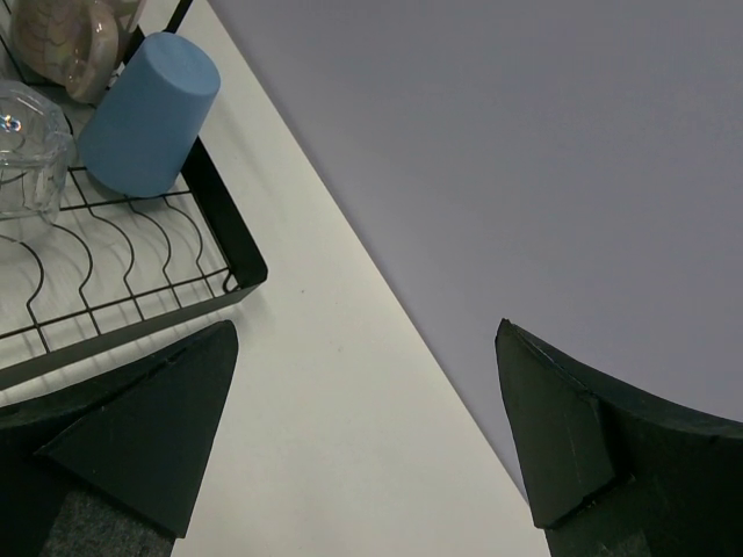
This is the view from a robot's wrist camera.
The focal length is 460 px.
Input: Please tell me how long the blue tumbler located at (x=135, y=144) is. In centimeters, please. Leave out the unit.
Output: 14.5
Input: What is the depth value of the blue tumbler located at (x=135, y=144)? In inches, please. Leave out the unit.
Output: 14.8
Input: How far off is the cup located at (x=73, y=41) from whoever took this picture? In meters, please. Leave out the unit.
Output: 0.374
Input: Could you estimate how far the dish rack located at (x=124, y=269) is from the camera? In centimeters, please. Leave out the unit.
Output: 39.5
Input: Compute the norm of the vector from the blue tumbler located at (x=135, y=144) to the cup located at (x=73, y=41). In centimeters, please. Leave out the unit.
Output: 9.9
